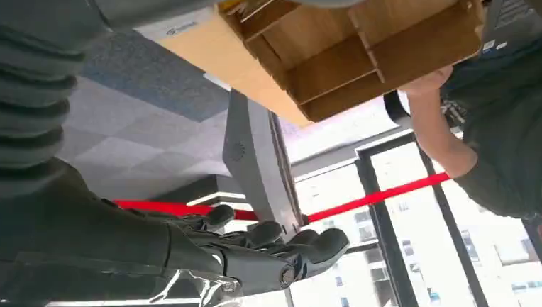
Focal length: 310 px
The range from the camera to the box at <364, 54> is 33.3 centimetres.
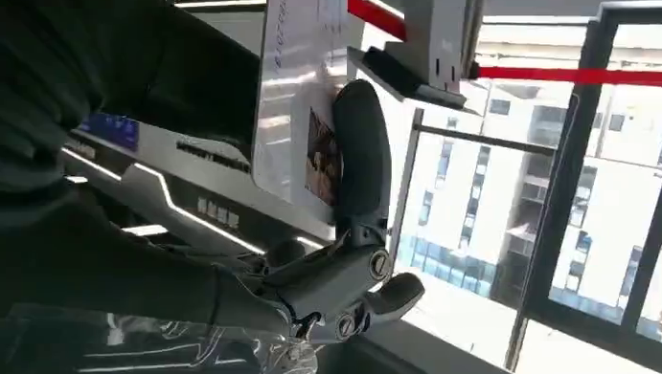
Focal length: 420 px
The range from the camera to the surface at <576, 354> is 300.2 centimetres.
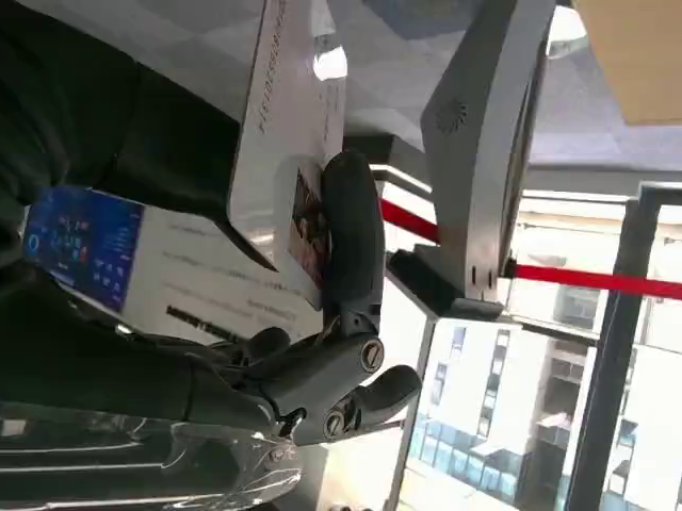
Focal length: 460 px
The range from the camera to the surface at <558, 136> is 256.8 centimetres.
